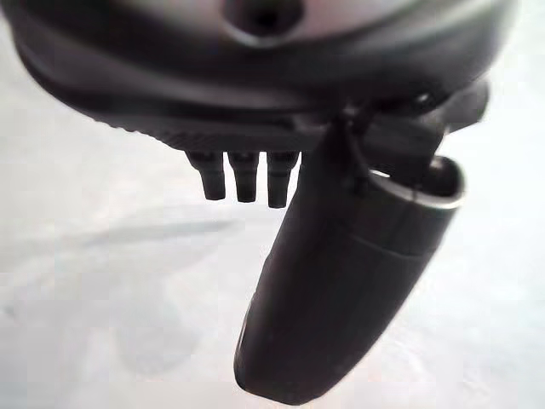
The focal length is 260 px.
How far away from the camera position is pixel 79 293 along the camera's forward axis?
0.732ft

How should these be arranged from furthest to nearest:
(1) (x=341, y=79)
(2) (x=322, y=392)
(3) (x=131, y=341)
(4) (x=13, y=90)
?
(4) (x=13, y=90)
(3) (x=131, y=341)
(2) (x=322, y=392)
(1) (x=341, y=79)

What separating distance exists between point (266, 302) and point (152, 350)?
0.564 feet

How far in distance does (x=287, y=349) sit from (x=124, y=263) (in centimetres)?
20.4

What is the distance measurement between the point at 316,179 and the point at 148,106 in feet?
0.128

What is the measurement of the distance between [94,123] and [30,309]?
0.198m

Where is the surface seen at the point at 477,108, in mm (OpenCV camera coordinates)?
(46, -24, 57)

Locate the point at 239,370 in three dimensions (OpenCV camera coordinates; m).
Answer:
(-0.013, 0.058, 0.095)

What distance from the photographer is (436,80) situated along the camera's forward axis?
48mm

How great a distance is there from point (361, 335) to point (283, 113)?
57 mm

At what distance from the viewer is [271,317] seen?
74 millimetres

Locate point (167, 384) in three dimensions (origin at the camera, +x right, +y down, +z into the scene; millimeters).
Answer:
(-79, 125, 188)

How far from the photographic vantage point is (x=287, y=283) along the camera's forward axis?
0.219 feet

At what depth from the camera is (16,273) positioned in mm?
241

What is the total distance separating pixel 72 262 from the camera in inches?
9.22

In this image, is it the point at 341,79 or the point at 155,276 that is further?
the point at 155,276

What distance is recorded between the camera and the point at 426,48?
0.044m

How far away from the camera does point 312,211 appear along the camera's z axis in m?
0.060

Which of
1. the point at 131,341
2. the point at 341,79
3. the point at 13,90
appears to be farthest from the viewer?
the point at 13,90

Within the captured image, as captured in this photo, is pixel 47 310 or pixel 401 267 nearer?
pixel 401 267

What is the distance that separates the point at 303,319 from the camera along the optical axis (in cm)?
6.6

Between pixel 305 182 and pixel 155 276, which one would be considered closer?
pixel 305 182
